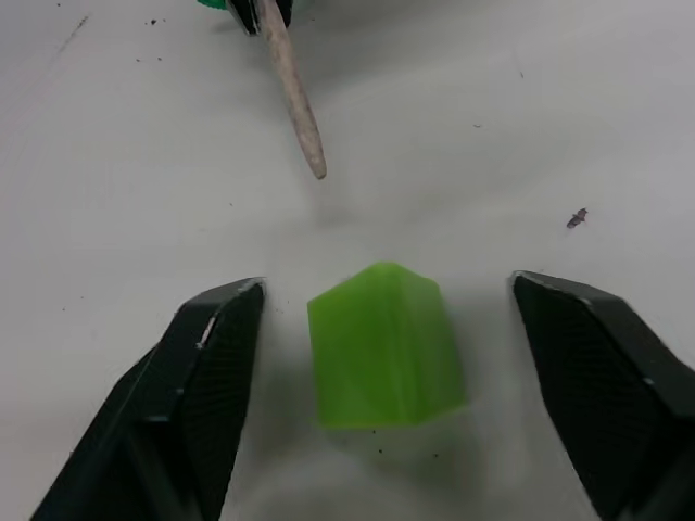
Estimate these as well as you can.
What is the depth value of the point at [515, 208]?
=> 10.9 centimeters.
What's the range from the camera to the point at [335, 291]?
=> 9.0 centimeters.
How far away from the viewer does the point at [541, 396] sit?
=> 9.3 centimeters.
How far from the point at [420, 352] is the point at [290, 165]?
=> 6.1 centimeters.
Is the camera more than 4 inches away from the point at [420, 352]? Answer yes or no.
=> No.
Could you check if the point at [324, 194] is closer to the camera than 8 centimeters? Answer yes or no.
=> No.
